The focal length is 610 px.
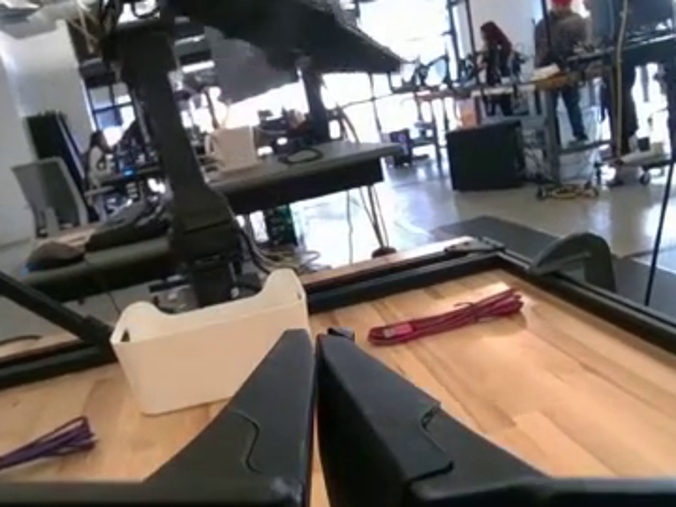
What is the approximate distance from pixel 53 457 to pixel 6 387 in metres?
0.23

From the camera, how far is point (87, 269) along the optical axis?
3.286 ft

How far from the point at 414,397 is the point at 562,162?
16.265 feet

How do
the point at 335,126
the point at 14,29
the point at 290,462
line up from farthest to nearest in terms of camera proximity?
the point at 14,29
the point at 335,126
the point at 290,462

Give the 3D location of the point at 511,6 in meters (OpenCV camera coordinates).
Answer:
(1.479, -2.138, 5.459)

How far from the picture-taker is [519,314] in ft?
2.18

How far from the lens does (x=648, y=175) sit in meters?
4.38

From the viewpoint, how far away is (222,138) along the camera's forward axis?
4.150ft

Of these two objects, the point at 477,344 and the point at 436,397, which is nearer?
the point at 436,397

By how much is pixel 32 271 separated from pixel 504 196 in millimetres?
4118

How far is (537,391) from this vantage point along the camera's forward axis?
51.2 cm

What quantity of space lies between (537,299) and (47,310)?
0.57m

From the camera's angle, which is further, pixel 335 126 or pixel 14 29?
pixel 14 29

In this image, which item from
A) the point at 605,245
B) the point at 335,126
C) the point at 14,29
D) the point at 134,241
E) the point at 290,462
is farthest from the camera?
the point at 14,29

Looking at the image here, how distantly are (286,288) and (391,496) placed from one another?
23.69 inches

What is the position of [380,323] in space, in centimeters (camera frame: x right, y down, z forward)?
(4.5, 8.0, 70.6)

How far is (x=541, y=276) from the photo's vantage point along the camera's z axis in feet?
2.36

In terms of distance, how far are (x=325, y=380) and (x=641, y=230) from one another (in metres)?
3.65

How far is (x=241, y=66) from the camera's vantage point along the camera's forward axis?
125.6 cm

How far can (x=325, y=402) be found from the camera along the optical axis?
90mm

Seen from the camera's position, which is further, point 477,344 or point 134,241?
point 134,241

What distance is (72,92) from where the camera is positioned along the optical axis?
5076 mm

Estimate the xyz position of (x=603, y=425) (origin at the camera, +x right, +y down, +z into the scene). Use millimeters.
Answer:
(185, 121, 455)
